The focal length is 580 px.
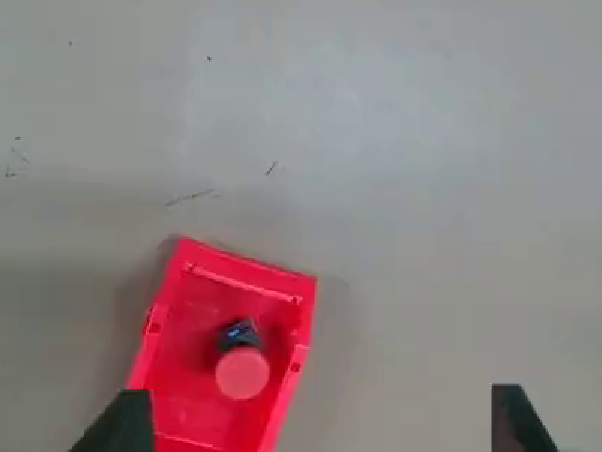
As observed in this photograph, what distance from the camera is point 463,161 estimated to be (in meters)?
0.485

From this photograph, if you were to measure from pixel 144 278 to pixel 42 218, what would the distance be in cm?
8.8

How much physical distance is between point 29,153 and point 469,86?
0.352 meters

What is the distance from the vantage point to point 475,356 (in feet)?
1.690

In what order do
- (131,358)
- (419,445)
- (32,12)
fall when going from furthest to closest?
(419,445), (131,358), (32,12)

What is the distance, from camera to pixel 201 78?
17.95 inches

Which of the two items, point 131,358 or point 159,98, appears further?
point 131,358

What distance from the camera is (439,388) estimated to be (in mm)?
517

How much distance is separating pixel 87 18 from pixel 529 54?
14.04 inches

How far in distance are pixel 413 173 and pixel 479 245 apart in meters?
0.088

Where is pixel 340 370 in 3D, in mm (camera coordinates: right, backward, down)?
(35, -506, 123)

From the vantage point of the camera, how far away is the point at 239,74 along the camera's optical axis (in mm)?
457

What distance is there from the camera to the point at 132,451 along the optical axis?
5.37 inches

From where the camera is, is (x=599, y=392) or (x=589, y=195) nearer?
(x=589, y=195)

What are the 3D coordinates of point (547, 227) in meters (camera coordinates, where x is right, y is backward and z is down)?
(0.220, -0.502, 0.001)

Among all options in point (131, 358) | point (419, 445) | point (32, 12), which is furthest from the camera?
point (419, 445)

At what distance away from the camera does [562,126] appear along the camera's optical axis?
48.8 cm

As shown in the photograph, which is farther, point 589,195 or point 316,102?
point 589,195

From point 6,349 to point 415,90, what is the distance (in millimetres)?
381

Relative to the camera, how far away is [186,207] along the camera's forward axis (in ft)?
1.548

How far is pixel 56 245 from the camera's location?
18.41 inches

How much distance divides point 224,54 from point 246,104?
0.137 ft

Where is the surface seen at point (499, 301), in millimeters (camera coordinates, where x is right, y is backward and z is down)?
(177, -509, 67)
